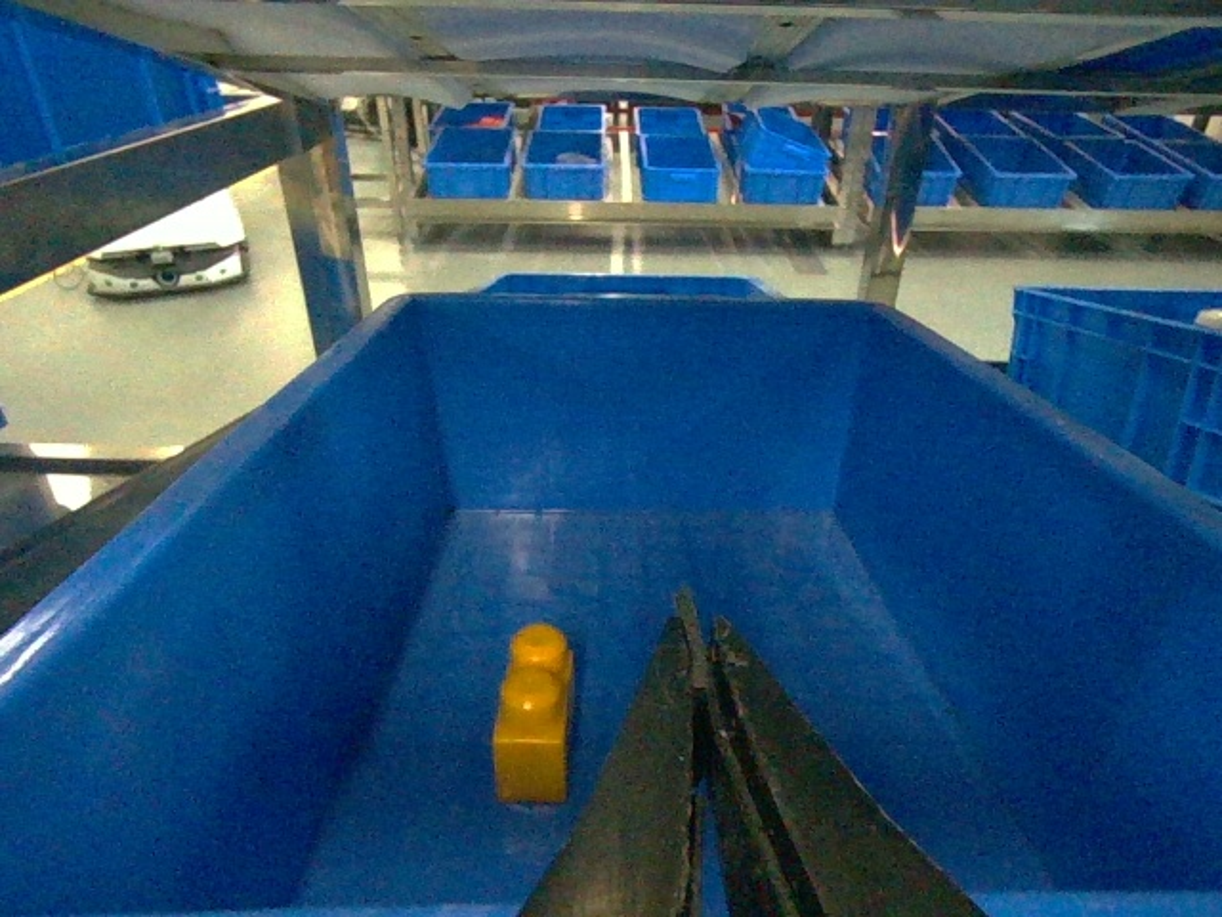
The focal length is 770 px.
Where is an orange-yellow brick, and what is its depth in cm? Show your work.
Pixel: (535, 713)
Edges: (526, 802), (540, 622)
Span in pixels = √((540 − 526)² + (802 − 622)²) = 181 px
Actual span ≈ 8.1 cm
Depth = focal length × actual span / span in pixels = 770 × 8.1 / 181 = 34.5 cm
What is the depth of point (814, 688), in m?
0.429
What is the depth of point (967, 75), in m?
0.599
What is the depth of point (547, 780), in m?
0.341
